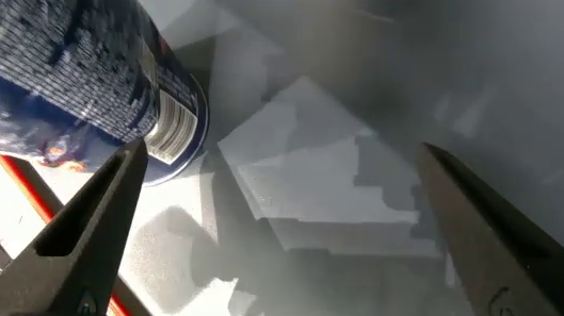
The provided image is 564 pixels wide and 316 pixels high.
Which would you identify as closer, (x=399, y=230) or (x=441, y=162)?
(x=441, y=162)

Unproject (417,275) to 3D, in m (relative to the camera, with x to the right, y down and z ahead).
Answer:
(0.062, 0.054, 0.164)

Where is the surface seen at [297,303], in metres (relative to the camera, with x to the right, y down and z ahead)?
(0.007, 0.069, 0.165)

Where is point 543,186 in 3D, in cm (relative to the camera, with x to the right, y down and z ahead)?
(12.2, 1.4, 17.0)

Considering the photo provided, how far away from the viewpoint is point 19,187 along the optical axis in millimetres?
174

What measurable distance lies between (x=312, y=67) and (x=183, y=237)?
114 millimetres

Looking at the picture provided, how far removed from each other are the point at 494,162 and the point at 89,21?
0.179m

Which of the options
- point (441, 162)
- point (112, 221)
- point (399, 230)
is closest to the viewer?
point (112, 221)

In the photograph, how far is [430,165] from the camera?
0.115m

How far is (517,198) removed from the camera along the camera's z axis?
0.556ft

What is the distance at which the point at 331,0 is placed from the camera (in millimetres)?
201

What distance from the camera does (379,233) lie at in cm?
17.0

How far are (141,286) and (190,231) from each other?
1.45 inches

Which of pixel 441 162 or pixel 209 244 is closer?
pixel 441 162

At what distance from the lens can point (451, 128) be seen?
0.179 meters

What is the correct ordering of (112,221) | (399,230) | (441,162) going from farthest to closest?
1. (399,230)
2. (441,162)
3. (112,221)

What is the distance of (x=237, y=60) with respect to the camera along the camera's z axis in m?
0.197

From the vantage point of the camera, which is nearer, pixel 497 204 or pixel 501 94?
pixel 497 204

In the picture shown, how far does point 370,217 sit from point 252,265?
6.2cm

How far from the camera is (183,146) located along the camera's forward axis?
0.162 m

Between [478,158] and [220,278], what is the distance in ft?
0.457

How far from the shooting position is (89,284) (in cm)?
7.5
